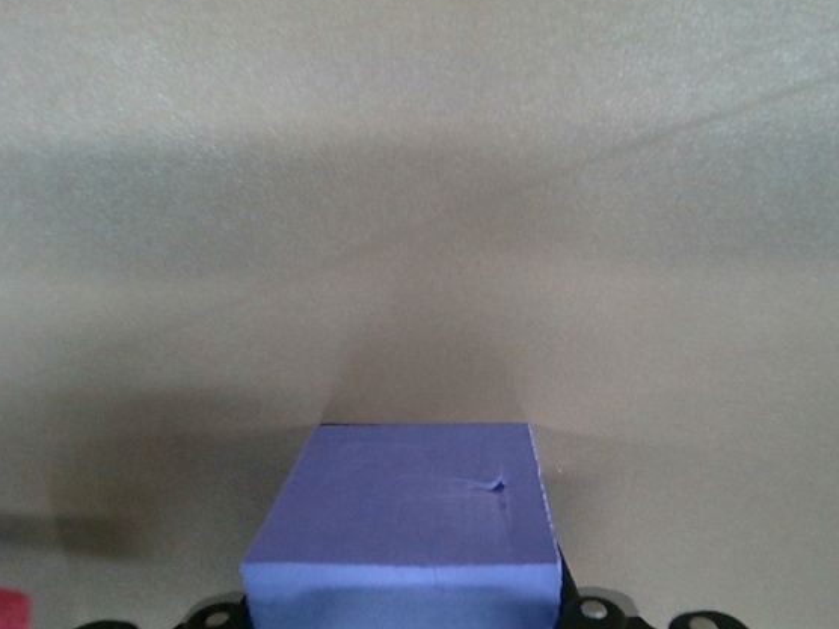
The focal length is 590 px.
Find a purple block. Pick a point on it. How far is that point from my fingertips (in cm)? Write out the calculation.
Where the fingertips would meet: pixel (420, 554), depth ~ 16.4 cm
Purple block: pixel (400, 572), depth ~ 10.2 cm
Ahead = object depth - fingertip depth = 10.2 - 16.4 = -6.2 cm
Right of the fingertips ~ 0.1 cm
Down from the fingertips ~ -1.9 cm
Distance = sqrt(ahead**2 + right**2 + down**2) = sqrt((-6.2)**2 + 0.1**2 + (-1.9)**2) = 6.5 cm
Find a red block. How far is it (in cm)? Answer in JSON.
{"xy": [0, 611], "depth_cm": 18.1}
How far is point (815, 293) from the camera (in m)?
0.145
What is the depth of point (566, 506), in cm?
16.7
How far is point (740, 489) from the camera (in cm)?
16.3
